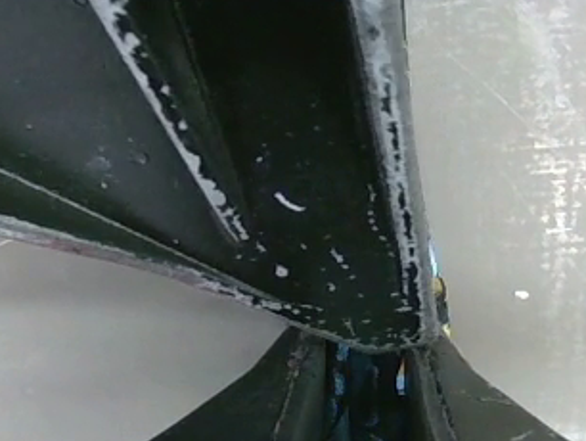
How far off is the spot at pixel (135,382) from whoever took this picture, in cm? That's 18.5 centimetres.
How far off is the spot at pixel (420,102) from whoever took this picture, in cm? That's 16.3 centimetres.
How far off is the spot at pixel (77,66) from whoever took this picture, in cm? That's 8.0 centimetres.
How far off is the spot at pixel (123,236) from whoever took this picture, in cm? That's 9.6 centimetres.
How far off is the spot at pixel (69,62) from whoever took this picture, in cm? That's 8.0 centimetres.
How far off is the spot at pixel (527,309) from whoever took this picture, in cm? That's 16.5 centimetres.
